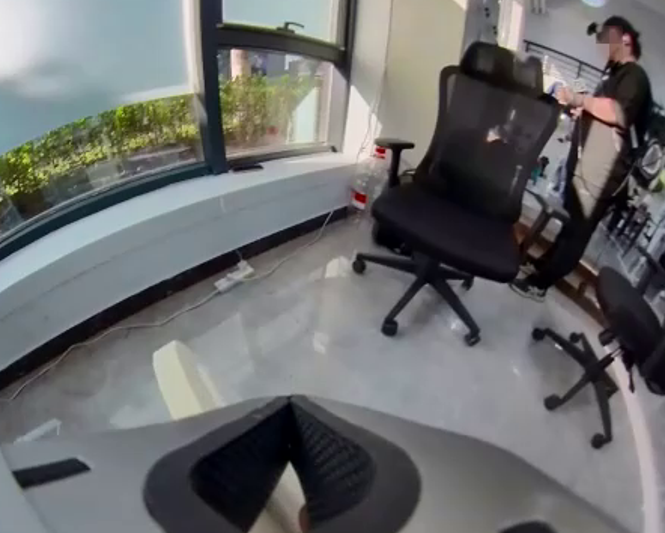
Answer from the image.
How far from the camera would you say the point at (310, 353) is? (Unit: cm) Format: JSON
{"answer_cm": 76.4}
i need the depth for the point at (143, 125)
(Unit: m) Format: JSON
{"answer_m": 0.700}
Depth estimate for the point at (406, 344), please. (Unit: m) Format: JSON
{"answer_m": 0.856}
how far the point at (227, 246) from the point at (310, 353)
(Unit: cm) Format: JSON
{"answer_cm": 60.2}
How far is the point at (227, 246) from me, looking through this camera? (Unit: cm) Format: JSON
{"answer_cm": 96.0}
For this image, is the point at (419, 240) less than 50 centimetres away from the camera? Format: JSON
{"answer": false}
